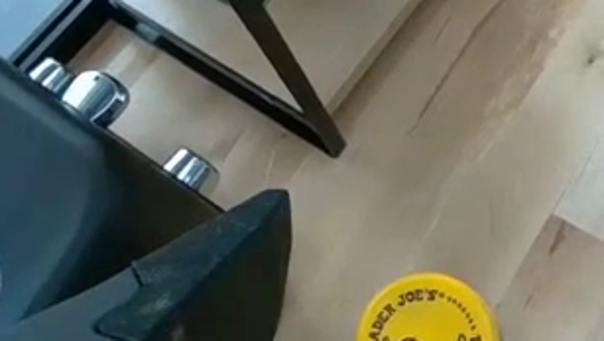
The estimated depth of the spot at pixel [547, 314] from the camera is 30.7 cm.
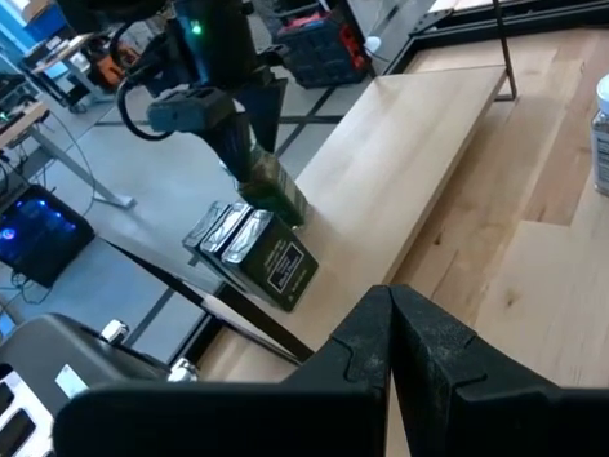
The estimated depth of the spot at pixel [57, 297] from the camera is 270.4 cm.
